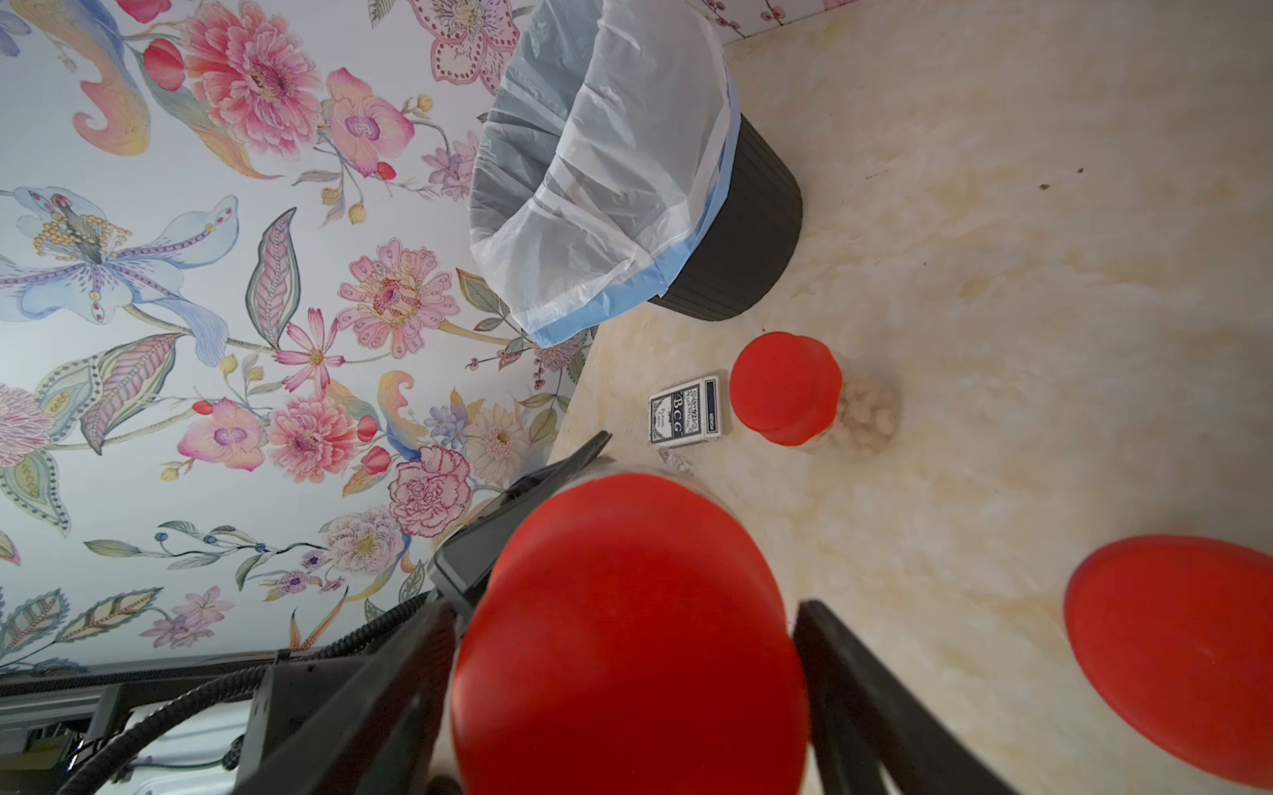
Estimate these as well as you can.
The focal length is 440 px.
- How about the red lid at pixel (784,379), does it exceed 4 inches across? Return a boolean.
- false
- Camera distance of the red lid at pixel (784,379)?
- 11.4 inches
